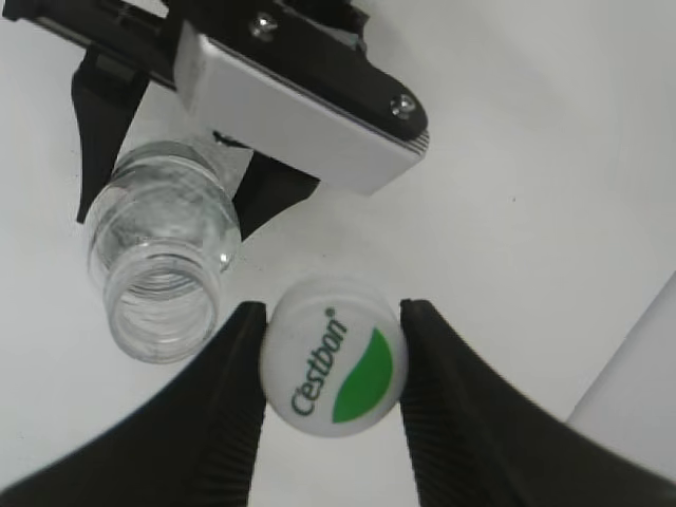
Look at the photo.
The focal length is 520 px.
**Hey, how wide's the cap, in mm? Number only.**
28

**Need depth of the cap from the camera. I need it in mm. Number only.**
99

